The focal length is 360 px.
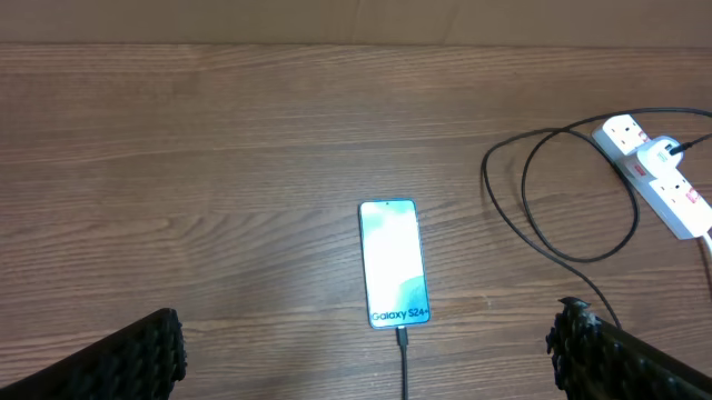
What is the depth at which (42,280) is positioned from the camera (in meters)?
0.40

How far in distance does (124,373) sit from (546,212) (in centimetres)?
54.6

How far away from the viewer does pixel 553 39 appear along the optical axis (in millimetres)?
589

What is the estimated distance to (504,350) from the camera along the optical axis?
1.485 feet

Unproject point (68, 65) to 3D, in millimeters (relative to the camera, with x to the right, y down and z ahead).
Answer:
(-382, -180, 474)

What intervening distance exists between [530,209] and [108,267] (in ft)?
1.79

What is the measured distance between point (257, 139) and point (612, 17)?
574 mm

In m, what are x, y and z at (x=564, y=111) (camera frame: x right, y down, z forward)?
(0.329, -0.141, 0.569)

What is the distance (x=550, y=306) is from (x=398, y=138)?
11.97 inches

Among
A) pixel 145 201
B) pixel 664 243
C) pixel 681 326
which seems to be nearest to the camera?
pixel 145 201

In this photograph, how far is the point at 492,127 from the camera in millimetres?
542

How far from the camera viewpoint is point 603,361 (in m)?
0.08

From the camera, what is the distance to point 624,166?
0.53m

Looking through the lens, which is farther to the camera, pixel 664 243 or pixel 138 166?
pixel 664 243

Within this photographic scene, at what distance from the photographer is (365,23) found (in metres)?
0.52

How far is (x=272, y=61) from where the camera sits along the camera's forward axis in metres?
0.52

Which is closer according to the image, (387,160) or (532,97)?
(387,160)

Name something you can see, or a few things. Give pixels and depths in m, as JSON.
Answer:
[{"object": "socket", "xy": [659, 177], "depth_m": 0.497}]
